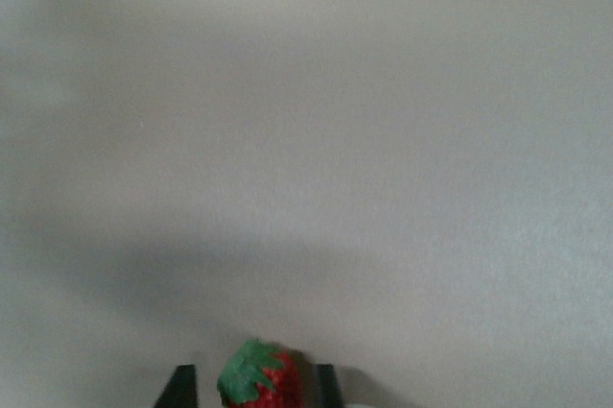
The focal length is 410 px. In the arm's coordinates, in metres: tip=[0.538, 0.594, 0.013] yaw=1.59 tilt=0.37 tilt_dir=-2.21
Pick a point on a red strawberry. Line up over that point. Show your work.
Red strawberry: pixel (262, 386)
Where the gripper would land: (254, 384)
Offset right in the picture ≈ 0.009 m
Offset up in the picture ≈ 0.003 m
Picture right, in the arm's axes = (cos(yaw), sin(yaw)) = (cos(1.59), sin(1.59)) = (-0.019, 1.000)
Picture up, in the arm's axes = (-sin(yaw), cos(yaw)) = (-1.000, -0.019)
Move = offset right · picture right + offset up · picture up = 0.009 · (-0.019, 1.000) + 0.003 · (-1.000, -0.019) = (-0.003, 0.009) m
New position = tip + move = (0.538, 0.594) + (-0.003, 0.009) = (0.535, 0.603) m
Distance to move = √((-0.003)² + 0.009²) = 0.009 m
Lined up to begin with (within 0.02 m)? 0.009 < 0.02, so yes
